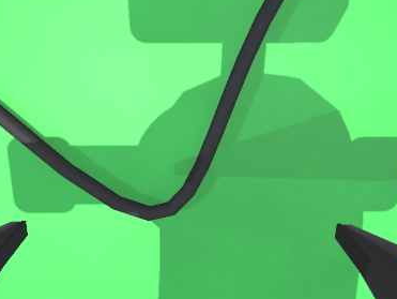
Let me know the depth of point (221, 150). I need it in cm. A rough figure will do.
~13 cm
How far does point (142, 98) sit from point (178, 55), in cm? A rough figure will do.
~2 cm
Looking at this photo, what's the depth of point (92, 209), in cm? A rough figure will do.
~14 cm
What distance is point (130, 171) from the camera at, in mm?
~135 mm
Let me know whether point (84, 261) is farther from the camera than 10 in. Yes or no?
no
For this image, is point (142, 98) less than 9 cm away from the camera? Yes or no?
no
